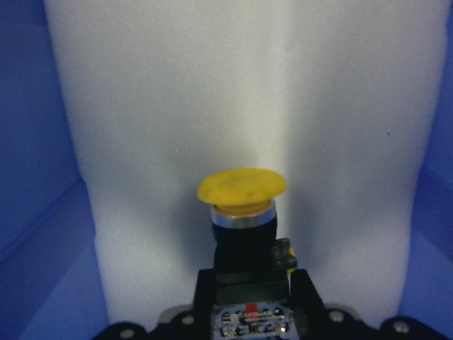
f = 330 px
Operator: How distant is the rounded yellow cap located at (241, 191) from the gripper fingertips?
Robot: The fingertips are 53 mm from the rounded yellow cap located at (241, 191).
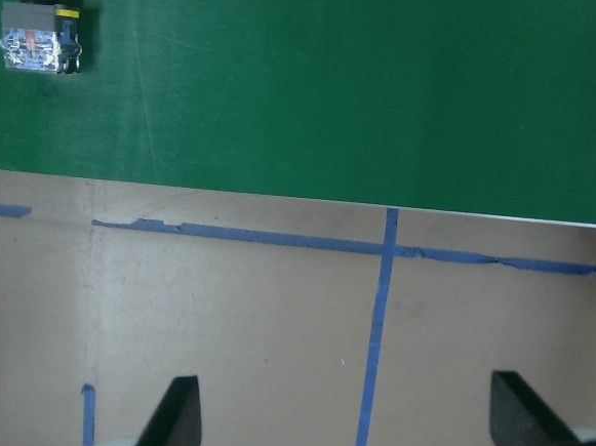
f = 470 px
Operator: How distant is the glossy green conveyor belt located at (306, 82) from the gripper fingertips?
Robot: The fingertips are 208 mm from the glossy green conveyor belt located at (306, 82).
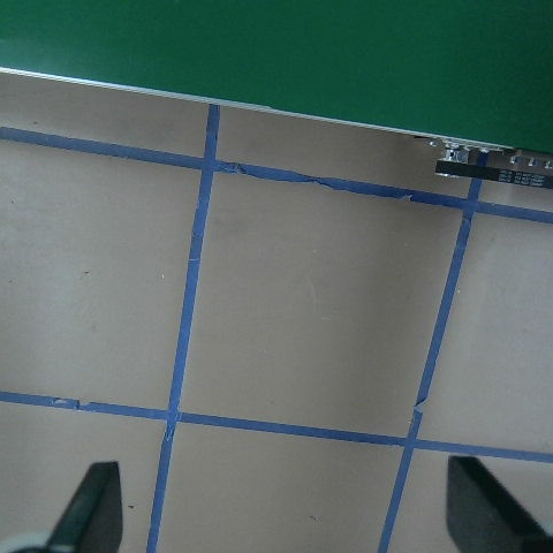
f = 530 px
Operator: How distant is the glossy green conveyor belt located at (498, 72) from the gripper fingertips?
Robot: The fingertips are 349 mm from the glossy green conveyor belt located at (498, 72).
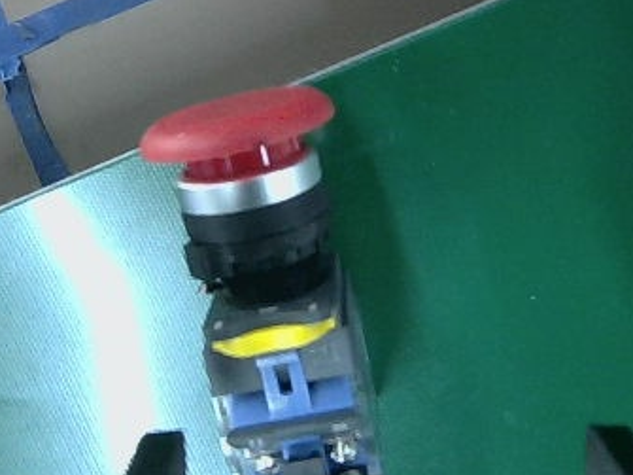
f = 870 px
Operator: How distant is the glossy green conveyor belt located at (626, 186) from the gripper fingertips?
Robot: The fingertips are 81 mm from the glossy green conveyor belt located at (626, 186).
